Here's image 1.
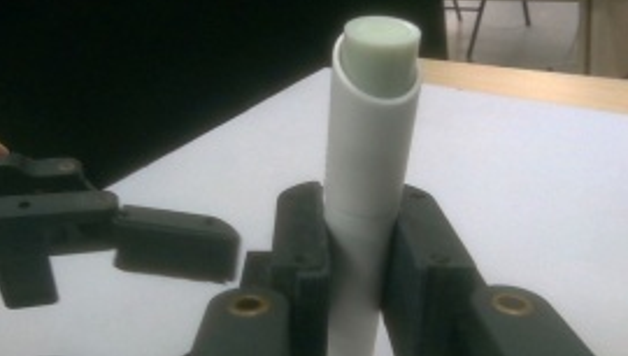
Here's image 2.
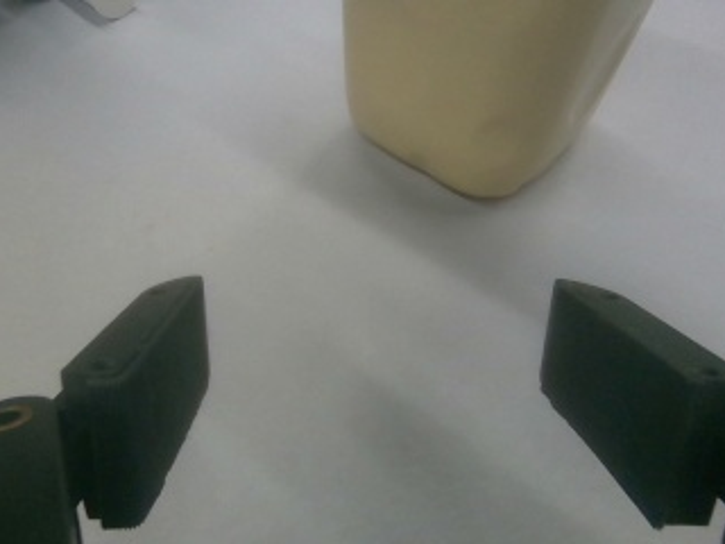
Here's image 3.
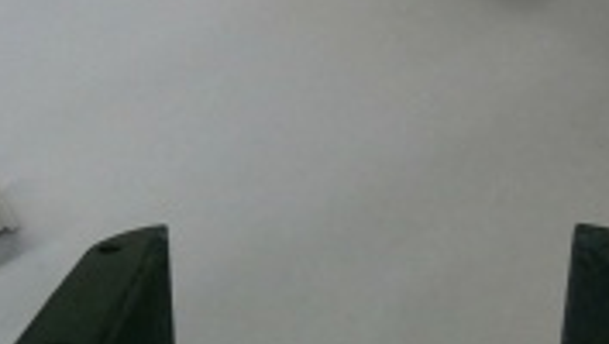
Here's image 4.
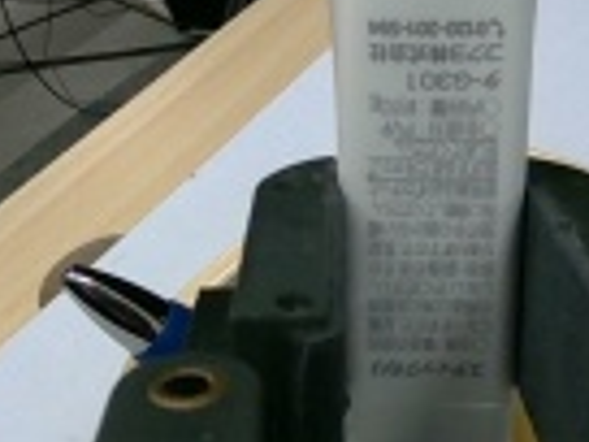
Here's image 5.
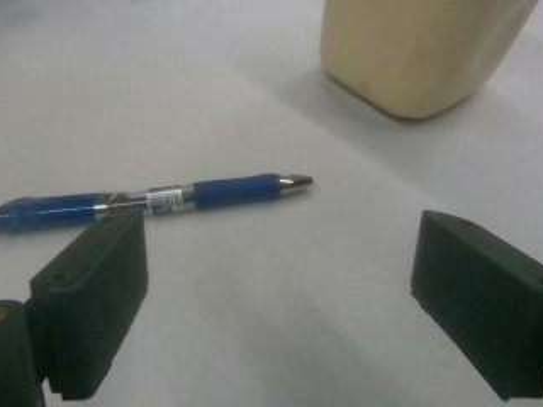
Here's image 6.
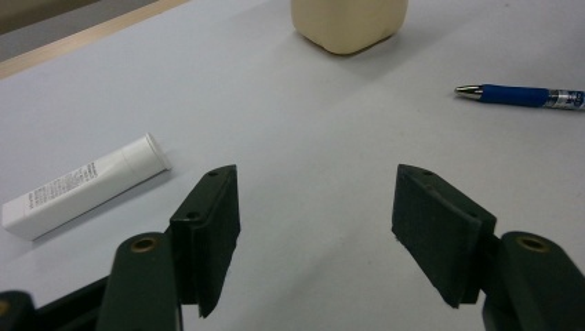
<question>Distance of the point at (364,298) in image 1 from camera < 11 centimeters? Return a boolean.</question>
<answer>True</answer>
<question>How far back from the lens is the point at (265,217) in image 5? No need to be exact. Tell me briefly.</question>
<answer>Roughly 17 centimeters.</answer>
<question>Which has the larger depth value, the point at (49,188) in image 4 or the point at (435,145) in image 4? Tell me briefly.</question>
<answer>The point at (49,188) in image 4, by depth.</answer>
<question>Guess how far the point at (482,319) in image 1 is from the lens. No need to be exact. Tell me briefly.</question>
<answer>Estimated at 7 centimeters.</answer>
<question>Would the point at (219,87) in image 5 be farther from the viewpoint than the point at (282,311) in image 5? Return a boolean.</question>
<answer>True</answer>
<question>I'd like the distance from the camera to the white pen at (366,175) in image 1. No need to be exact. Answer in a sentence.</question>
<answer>I'd say 8 centimeters.</answer>
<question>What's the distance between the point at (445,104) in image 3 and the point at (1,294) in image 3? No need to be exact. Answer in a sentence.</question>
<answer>I'd say 13 centimeters.</answer>
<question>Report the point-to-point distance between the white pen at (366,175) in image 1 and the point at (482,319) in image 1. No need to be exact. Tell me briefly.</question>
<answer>About 3 centimeters apart.</answer>
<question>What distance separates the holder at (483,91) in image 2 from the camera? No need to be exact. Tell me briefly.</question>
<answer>About 15 centimeters from the camera.</answer>
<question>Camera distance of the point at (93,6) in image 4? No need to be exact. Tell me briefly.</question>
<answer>Close to 202 centimeters.</answer>
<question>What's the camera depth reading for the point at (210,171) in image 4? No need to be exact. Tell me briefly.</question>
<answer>Depth: 39 centimeters.</answer>
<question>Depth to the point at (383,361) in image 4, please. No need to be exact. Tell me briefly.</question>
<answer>Depth: 10 centimeters.</answer>
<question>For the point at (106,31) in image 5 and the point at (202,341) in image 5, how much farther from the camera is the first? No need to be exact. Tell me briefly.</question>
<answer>Just about 13 centimeters.</answer>
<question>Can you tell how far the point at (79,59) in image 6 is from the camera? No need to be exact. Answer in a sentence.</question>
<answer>It's 30 centimeters away.</answer>
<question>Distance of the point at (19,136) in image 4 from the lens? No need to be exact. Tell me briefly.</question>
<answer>About 175 centimeters.</answer>
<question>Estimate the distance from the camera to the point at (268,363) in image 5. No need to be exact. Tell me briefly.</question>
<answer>13 centimeters.</answer>
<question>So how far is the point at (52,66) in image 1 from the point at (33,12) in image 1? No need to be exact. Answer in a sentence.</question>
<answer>That's roughly 7 centimeters.</answer>
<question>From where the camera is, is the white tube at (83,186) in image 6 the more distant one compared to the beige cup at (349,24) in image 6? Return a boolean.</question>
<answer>False</answer>
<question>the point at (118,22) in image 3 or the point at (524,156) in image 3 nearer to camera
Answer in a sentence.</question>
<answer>That would be the point at (524,156) in image 3.</answer>
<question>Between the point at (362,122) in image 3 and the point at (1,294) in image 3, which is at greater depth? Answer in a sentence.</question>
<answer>The point at (362,122) in image 3 is further away.</answer>
